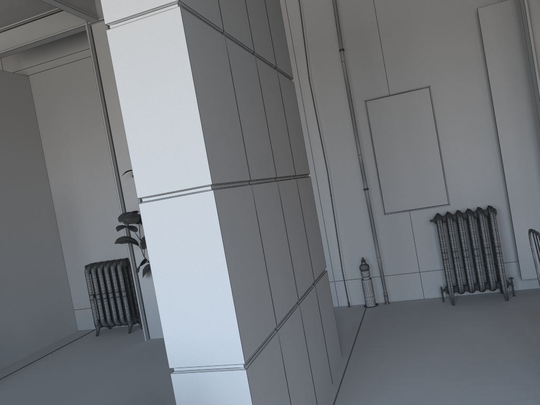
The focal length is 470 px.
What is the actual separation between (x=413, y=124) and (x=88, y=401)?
4.27 meters

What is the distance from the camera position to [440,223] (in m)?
4.91

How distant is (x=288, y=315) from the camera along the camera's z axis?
284cm

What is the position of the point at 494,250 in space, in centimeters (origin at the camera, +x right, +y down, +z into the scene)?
(236, 50, 490)

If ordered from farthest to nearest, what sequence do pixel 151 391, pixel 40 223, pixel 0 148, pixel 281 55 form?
1. pixel 40 223
2. pixel 0 148
3. pixel 151 391
4. pixel 281 55

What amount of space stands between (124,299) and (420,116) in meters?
4.34

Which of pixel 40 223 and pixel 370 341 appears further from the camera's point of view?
pixel 40 223

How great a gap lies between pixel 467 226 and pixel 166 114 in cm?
408

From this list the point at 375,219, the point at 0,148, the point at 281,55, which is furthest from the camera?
the point at 0,148

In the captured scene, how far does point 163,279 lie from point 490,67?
4.19m

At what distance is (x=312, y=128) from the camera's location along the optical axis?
5.58 m

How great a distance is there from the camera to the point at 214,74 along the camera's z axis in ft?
7.59

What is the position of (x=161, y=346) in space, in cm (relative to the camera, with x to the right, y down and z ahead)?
(-124, 164, 534)

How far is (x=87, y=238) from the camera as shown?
6656 mm

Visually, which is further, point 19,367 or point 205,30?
point 19,367

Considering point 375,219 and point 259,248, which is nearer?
point 259,248

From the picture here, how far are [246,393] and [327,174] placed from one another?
368 centimetres

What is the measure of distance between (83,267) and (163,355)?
2411 millimetres

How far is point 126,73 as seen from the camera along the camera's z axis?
216cm

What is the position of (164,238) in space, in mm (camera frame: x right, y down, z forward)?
(-491, 168, 2171)

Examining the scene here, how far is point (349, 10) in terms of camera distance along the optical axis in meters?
5.34

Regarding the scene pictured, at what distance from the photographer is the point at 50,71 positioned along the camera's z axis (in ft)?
21.7

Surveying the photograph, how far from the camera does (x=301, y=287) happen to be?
3195mm
